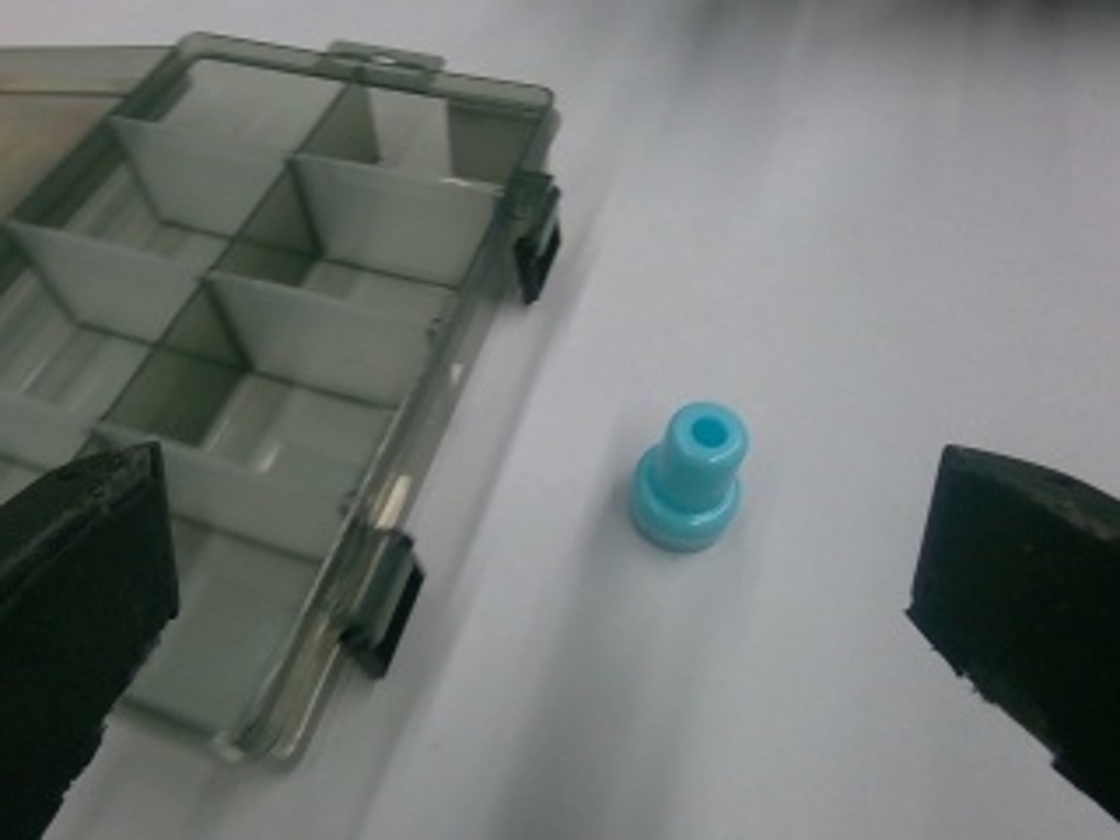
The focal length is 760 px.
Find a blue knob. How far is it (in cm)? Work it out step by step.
Location: (684, 484)
Edge pixels: (652, 449), (736, 506)
Apparent size = √((736 − 652)² + (506 − 449)²) = 102 px
True size ≈ 2.5 cm
Distance = focal length × true size ÷ apparent size = 760 × 2.5 ÷ 102 = 18.6 cm
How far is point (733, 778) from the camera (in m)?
0.165
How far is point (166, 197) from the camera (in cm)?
25.1
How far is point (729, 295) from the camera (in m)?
0.237
